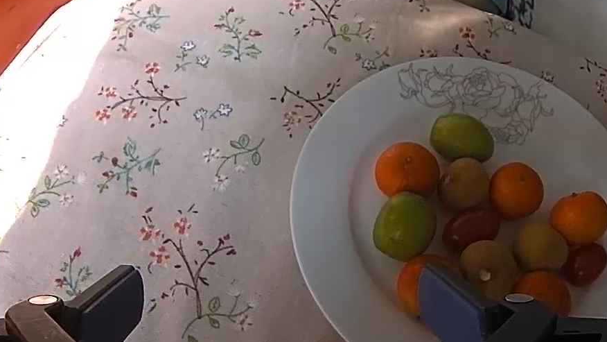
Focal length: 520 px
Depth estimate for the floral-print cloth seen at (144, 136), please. Approx. 30.9 centimeters.
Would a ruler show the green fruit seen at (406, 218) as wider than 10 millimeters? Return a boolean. True
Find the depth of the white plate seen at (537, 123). Approx. 28.5 centimeters.
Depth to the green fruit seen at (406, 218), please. Approx. 23.3 centimeters.
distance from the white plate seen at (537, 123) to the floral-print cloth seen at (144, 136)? Approx. 23.9 centimeters.
